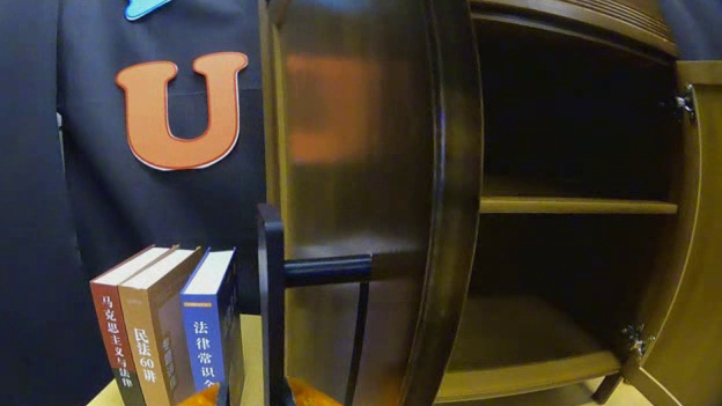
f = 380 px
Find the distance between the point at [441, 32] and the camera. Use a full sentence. The distance from the camera to the point at [441, 32] is 0.084m.
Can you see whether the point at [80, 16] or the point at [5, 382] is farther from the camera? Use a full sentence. Ranking the point at [80, 16] and the point at [5, 382] by depth, the farther comes out as the point at [80, 16].
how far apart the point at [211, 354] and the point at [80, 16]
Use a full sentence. A straight line from the point at [211, 354] to the point at [80, 16] would be 0.837m long.
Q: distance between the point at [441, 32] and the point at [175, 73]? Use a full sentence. The point at [175, 73] lies at a distance from the point at [441, 32] of about 0.756m.
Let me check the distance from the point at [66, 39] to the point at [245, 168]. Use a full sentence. The direct distance between the point at [66, 39] and the point at [245, 168] works out to 0.543m.
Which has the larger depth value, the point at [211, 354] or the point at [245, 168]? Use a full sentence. Between the point at [211, 354] and the point at [245, 168], the one lying at greater depth is the point at [245, 168].
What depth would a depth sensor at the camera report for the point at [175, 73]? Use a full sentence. The distance from the camera to the point at [175, 73] is 0.667m.
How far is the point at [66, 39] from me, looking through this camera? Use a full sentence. The camera's distance to the point at [66, 39] comes out to 0.544m.
